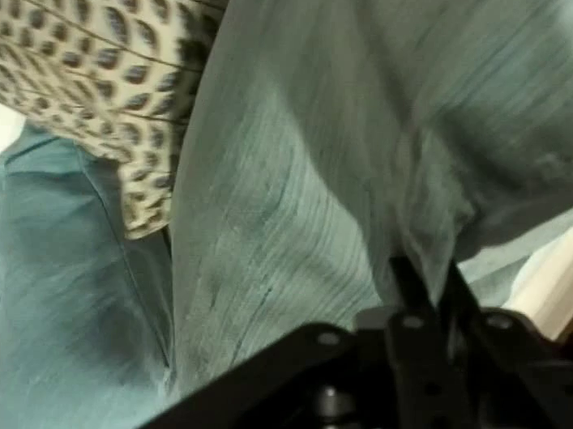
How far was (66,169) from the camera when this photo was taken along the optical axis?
2.275 ft

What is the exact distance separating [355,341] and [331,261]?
5.0 cm

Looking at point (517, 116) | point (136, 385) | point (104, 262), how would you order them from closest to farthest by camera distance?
1. point (517, 116)
2. point (136, 385)
3. point (104, 262)

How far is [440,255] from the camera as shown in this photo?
140 millimetres

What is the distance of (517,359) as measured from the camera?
0.356 ft

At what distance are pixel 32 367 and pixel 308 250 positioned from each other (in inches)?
19.94

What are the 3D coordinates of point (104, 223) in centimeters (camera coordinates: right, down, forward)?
(-19.7, 1.0, 65.3)

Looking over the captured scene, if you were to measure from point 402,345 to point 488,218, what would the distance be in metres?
0.044

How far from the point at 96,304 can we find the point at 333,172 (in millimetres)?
484

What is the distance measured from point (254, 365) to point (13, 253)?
595 mm

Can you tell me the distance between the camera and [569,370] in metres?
0.100

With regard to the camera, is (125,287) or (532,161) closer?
(532,161)

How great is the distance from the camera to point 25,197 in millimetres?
667

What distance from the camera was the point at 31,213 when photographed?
656 millimetres

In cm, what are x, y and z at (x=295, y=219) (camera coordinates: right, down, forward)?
(0.3, 0.2, 17.2)

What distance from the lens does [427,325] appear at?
12.4 centimetres

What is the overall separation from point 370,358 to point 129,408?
1.571 feet

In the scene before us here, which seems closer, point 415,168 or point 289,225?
point 415,168

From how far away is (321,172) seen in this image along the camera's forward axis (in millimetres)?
168

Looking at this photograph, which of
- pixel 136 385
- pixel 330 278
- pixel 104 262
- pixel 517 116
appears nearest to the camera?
pixel 517 116

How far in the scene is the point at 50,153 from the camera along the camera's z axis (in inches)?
27.16

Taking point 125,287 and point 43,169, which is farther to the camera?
point 43,169

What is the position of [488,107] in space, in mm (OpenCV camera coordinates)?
(46, -25, 136)
